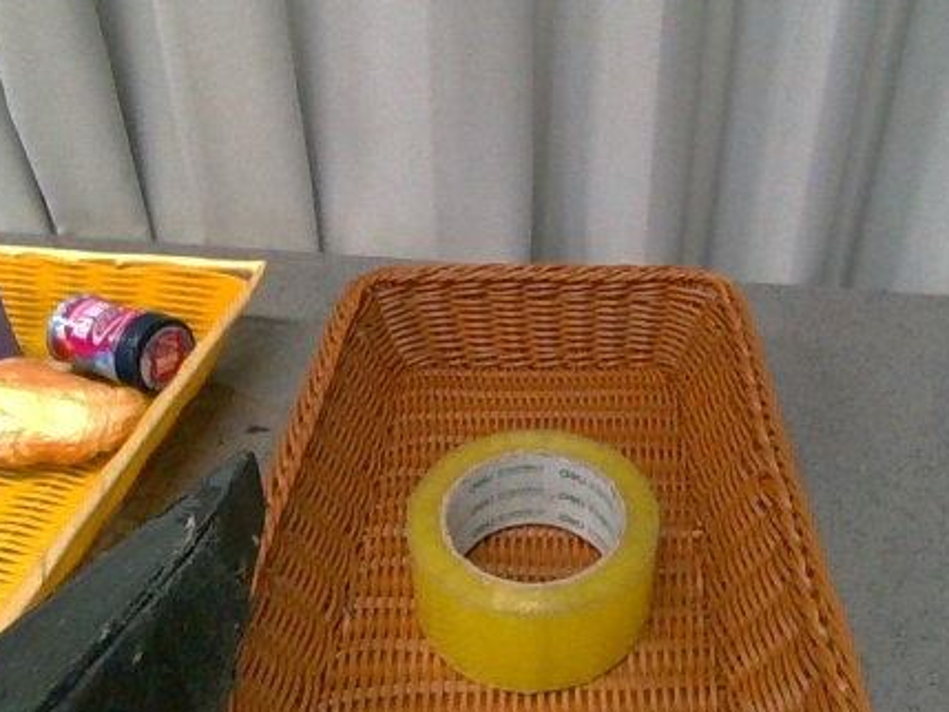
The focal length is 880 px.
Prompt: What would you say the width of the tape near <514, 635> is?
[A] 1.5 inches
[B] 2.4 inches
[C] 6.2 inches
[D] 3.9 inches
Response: [D] 3.9 inches

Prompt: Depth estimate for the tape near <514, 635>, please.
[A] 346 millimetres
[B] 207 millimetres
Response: [A] 346 millimetres

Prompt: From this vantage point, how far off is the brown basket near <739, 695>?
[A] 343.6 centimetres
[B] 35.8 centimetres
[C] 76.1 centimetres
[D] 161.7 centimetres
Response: [B] 35.8 centimetres

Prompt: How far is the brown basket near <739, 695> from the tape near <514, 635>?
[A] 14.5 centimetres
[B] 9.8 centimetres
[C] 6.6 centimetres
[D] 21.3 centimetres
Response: [B] 9.8 centimetres

